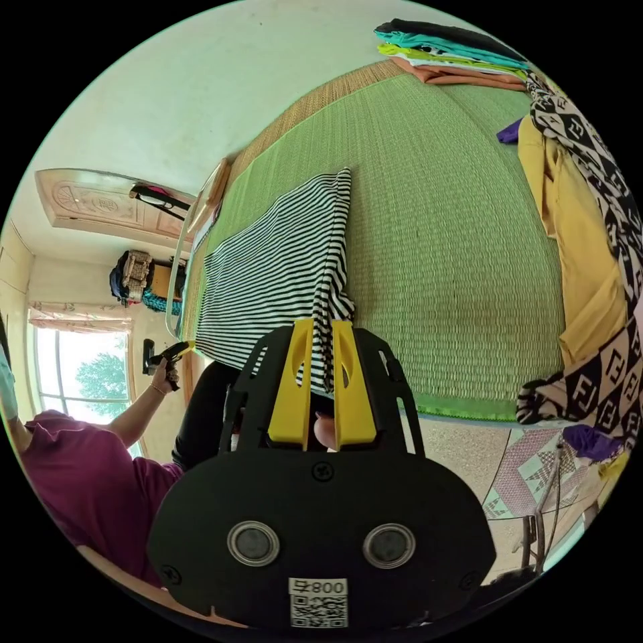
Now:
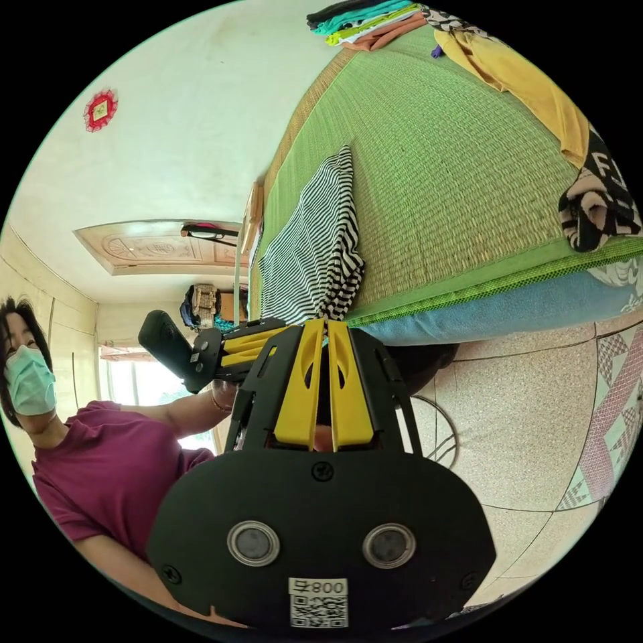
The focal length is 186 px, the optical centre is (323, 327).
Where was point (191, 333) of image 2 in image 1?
[117, 304]
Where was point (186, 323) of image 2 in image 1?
[114, 293]
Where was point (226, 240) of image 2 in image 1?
[175, 211]
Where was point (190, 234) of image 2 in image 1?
[139, 197]
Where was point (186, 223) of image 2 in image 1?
[138, 183]
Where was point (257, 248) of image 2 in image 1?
[207, 233]
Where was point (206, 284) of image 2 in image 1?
[142, 252]
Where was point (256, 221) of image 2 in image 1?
[213, 203]
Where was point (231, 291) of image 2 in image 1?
[167, 265]
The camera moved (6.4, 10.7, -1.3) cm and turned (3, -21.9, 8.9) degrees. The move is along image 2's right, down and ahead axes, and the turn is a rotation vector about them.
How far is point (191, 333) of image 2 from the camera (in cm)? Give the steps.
In image 1: (117, 304)
Lens distortion: too large to triangulate
Depth by eye ≈ 292.7 cm
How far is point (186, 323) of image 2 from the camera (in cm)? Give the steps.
In image 1: (114, 293)
Lens distortion: too large to triangulate
Depth by eye ≈ 250.0 cm
